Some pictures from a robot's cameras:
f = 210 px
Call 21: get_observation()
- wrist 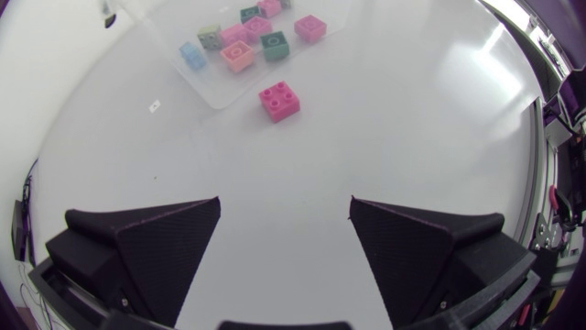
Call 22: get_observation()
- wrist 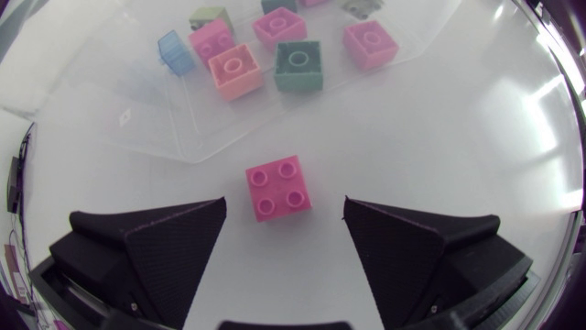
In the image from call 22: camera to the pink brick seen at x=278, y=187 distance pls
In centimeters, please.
11.2 cm
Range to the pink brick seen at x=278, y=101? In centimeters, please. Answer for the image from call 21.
20.0 cm
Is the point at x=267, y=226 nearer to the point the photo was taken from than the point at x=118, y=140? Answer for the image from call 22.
yes
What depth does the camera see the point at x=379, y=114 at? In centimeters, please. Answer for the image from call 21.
20.8 cm
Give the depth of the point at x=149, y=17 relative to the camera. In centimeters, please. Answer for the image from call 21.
38.5 cm
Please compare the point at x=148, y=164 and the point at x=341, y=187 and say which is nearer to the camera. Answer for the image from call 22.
the point at x=341, y=187
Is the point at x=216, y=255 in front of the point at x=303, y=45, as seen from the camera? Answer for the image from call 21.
yes
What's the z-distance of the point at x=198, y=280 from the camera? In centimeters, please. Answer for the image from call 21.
16.2 cm
